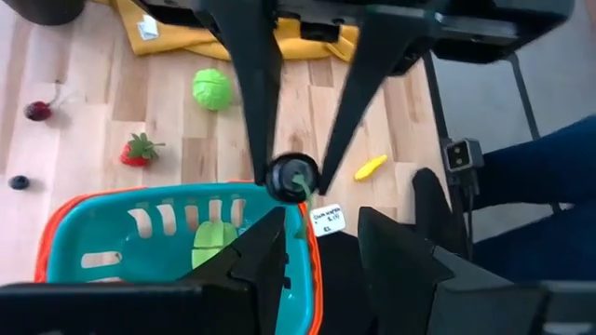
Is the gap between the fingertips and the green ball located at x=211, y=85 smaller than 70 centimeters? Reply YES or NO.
YES
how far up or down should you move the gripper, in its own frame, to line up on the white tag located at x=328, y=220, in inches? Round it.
down by 6
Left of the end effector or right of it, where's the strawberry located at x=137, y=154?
left
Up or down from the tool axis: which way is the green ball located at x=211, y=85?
up
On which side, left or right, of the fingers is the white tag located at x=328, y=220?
right
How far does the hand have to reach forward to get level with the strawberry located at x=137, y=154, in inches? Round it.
9
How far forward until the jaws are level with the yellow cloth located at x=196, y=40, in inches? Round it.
14
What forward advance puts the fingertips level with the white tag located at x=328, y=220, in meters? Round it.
0.27
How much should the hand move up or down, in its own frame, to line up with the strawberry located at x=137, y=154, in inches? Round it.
down by 2
